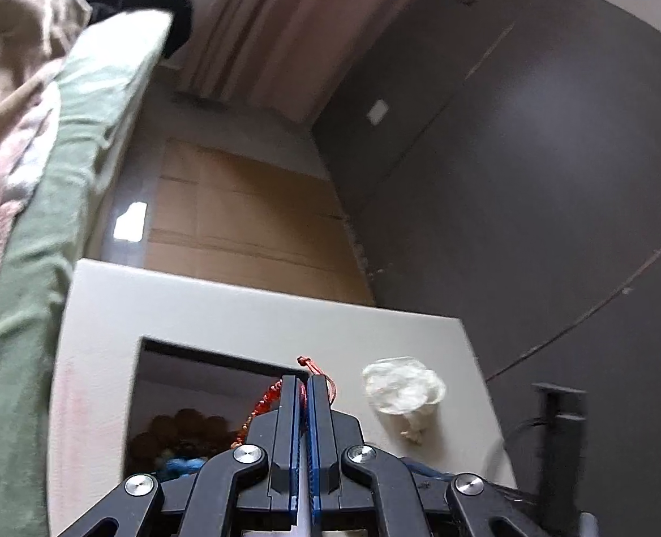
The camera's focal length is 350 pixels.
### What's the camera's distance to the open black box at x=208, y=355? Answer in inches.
7.0 in

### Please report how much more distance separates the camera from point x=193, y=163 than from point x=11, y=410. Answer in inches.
36.9 in

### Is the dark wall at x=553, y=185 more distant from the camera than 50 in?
No

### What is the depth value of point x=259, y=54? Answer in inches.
48.8 in

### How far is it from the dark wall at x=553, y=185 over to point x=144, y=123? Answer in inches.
51.0 in

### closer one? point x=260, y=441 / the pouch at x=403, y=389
Point x=260, y=441

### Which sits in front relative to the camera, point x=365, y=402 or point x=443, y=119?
Point x=365, y=402

